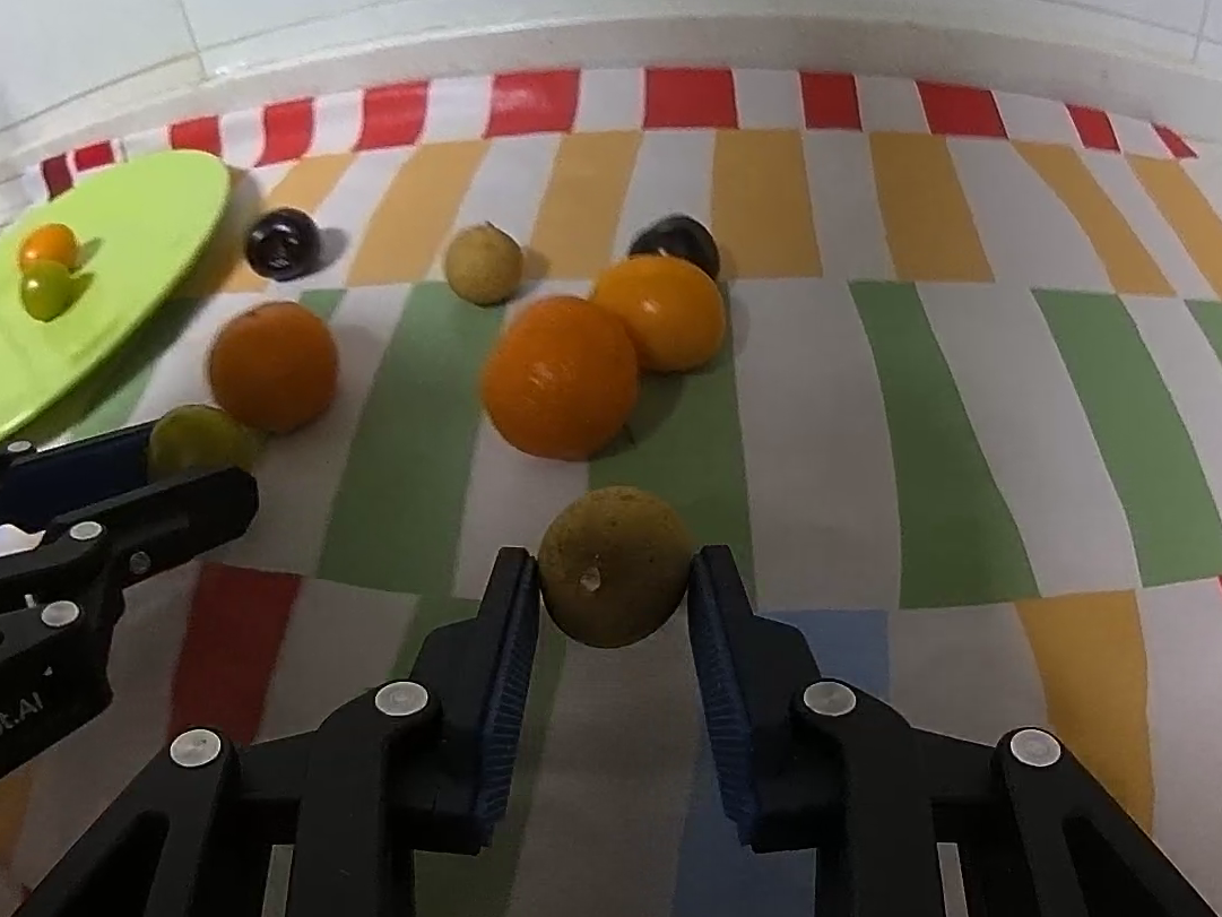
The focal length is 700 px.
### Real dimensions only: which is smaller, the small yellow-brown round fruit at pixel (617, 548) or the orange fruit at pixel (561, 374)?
The small yellow-brown round fruit

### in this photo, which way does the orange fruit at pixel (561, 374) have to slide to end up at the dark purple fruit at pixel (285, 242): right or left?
Left

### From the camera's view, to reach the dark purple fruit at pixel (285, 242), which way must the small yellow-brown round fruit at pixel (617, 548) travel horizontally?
Left

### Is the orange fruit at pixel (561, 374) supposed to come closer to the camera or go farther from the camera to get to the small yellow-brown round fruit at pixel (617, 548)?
Closer

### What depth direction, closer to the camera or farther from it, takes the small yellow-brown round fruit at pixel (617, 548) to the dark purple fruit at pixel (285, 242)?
Farther

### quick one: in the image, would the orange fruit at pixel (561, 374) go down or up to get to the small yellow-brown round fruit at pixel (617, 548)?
Down

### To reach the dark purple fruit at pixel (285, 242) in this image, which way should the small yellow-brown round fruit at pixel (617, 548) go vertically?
Up

